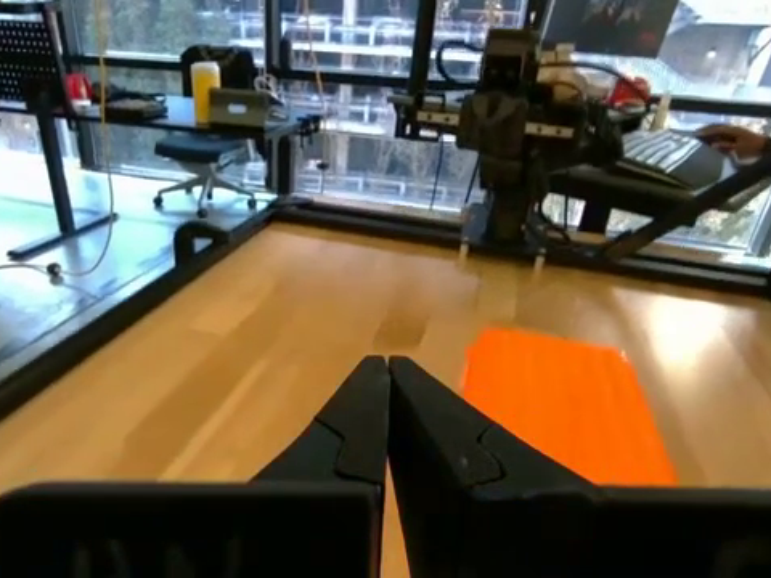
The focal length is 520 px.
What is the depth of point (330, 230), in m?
0.82
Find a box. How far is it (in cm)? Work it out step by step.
Pixel: (564, 402)
Opposite edges: (477, 339), (667, 453)
Apparent size = sqrt((667 - 477)**2 + (453 - 339)**2) = 222 px
Real size ~ 15.3 cm
Depth = focal length * real size / apparent size = 520 * 15.3 / 222 = 35.8 cm
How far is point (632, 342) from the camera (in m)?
0.56
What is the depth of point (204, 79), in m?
2.10
